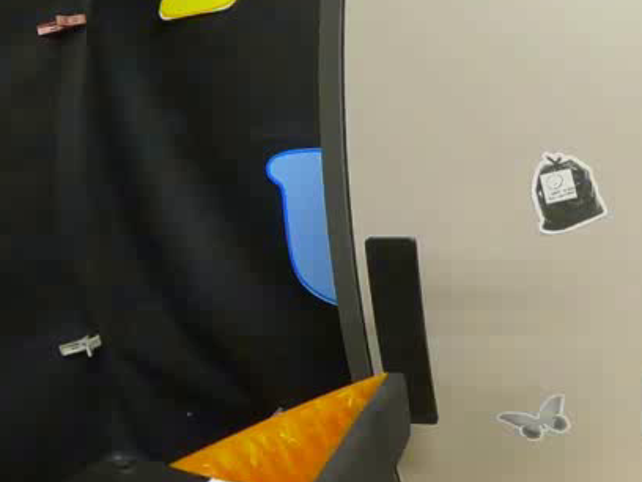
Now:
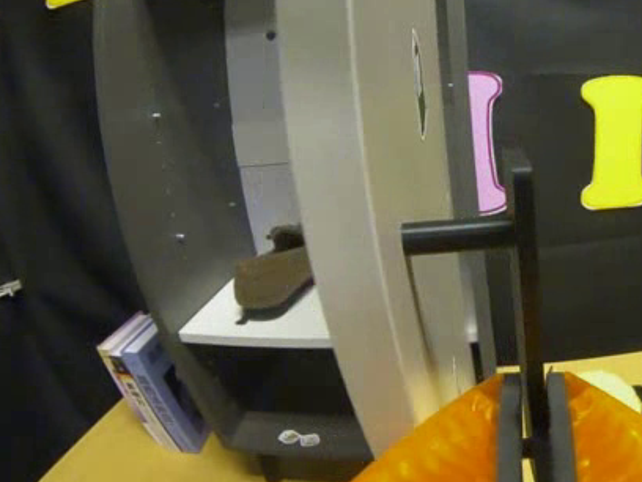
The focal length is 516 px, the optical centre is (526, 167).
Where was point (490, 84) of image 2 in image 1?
out of view
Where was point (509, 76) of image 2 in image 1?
out of view
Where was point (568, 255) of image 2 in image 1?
out of view
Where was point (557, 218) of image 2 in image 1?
out of view
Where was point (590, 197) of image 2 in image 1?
out of view
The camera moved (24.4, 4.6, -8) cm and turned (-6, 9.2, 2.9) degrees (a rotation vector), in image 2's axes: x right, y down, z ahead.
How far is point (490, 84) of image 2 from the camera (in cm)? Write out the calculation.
Same point in image 1: out of view, so can't triangulate
Depth by eye ≈ 97.0 cm
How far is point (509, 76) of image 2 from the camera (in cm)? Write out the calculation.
Same point in image 1: out of view, so can't triangulate
Depth by eye ≈ 97.1 cm
